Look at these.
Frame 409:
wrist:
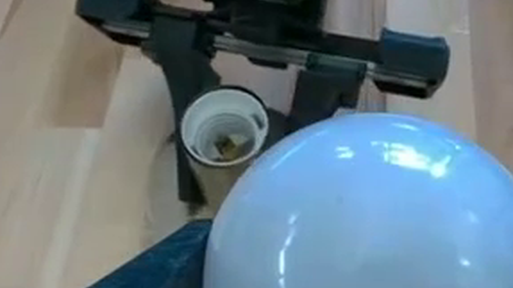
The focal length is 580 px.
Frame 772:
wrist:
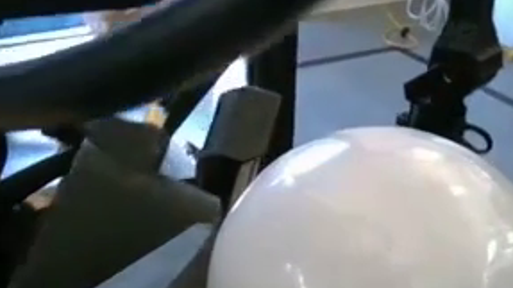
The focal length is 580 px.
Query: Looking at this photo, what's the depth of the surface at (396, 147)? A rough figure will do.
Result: 9 cm
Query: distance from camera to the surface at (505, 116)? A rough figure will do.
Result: 209 cm
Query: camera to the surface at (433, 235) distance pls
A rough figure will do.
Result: 8 cm
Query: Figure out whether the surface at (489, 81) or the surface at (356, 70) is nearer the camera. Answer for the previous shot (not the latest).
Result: the surface at (356, 70)
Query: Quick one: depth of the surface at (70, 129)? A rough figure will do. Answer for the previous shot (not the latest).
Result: 35 cm
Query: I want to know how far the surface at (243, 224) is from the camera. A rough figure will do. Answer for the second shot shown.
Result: 9 cm
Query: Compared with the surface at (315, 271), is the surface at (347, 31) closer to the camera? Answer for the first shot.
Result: no
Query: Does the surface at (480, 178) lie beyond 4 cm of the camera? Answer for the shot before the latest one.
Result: yes
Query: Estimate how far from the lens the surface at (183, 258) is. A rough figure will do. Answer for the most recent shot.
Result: 9 cm
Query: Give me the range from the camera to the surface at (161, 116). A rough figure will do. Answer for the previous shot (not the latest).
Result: 35 cm
